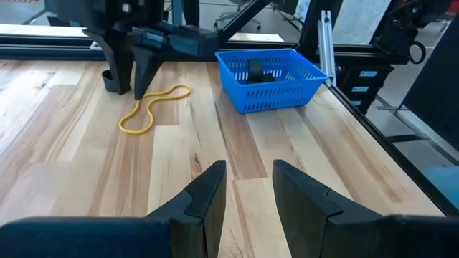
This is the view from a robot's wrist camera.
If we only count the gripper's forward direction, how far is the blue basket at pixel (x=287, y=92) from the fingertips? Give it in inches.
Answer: 10.1 in along the approach axis.
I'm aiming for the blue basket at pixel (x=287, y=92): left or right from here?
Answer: right
